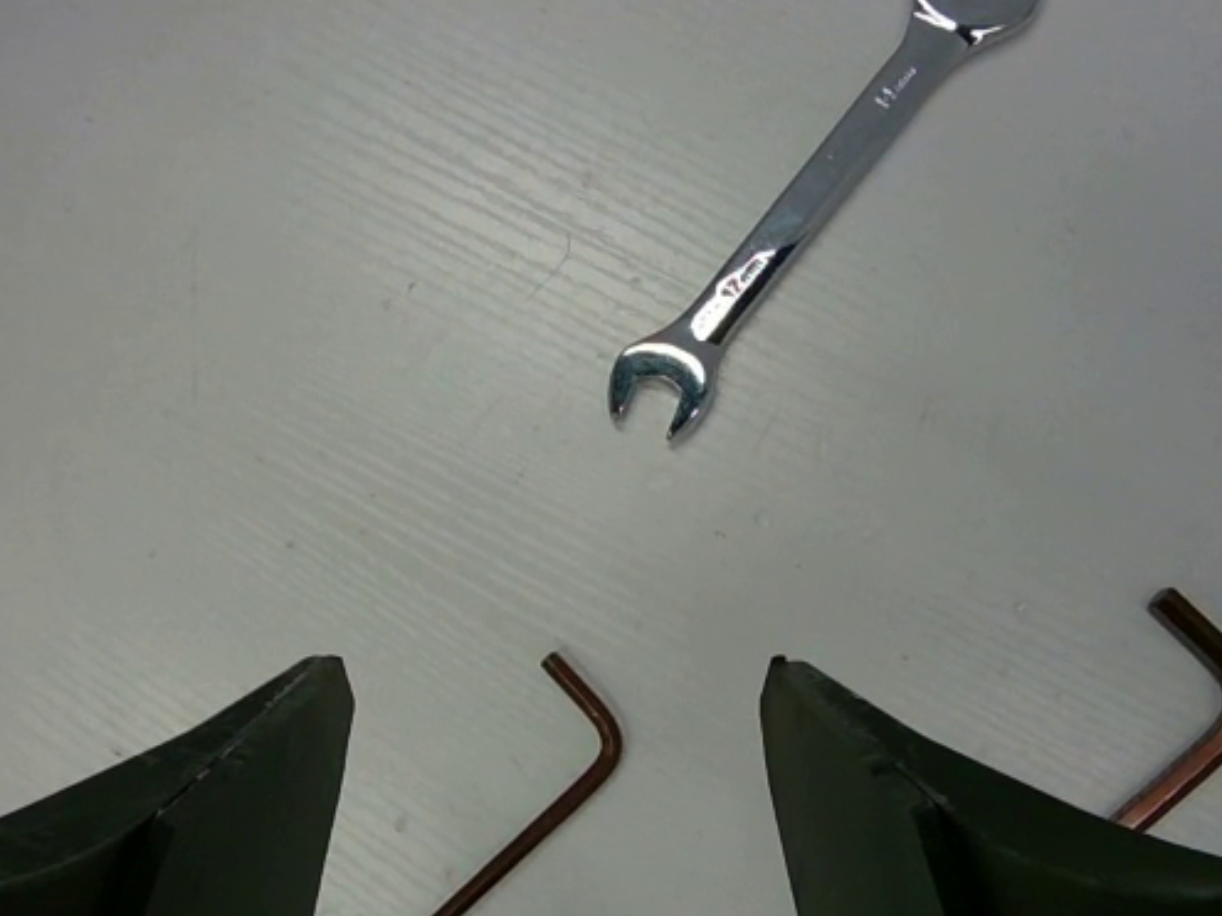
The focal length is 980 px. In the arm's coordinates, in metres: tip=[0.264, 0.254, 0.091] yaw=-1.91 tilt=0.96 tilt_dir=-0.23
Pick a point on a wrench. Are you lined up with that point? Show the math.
Wrench: at (961, 18)
Going straight down, the gripper lands at: (611, 663)
Gap right in the picture ≈ 0.087 m
Gap up in the picture ≈ 0.154 m
Picture right, in the arm's axes = (cos(yaw), sin(yaw)) = (cos(-1.91), sin(-1.91)) = (-0.333, -0.943)
Picture up, in the arm's axes = (-sin(yaw), cos(yaw)) = (0.943, -0.333)
Move = gap right * picture right + gap up * picture up = 0.087 * (-0.333, -0.943) + 0.154 * (0.943, -0.333) = (0.116, -0.133) m
Goal = tip + move = (0.264, 0.254) + (0.116, -0.133) = (0.380, 0.121) m
Distance to move = sqrt(0.116^2 + (-0.133)^2) = 0.176 m
Lined up (within 0.02 m)? 0.176 >= 0.02, so no
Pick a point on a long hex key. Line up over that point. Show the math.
Long hex key: at (554, 665)
Going straight down, the gripper lands at: (611, 663)
Gap right in the picture ≈ -0.014 m
Gap up in the picture ≈ -0.001 m
Picture right, in the arm's axes = (cos(yaw), sin(yaw)) = (cos(-1.91), sin(-1.91)) = (-0.333, -0.943)
Picture up, in the arm's axes = (-sin(yaw), cos(yaw)) = (0.943, -0.333)
Move = gap right * picture right + gap up * picture up = -0.014 * (-0.333, -0.943) + (-0.001) * (0.943, -0.333) = (0.004, 0.014) m
Goal = tip + move = (0.264, 0.254) + (0.004, 0.014) = (0.268, 0.268) m
Distance to move = sqrt(0.004^2 + 0.014^2) = 0.015 m
Already lined up (within 0.02 m)? 0.015 < 0.02, so yes
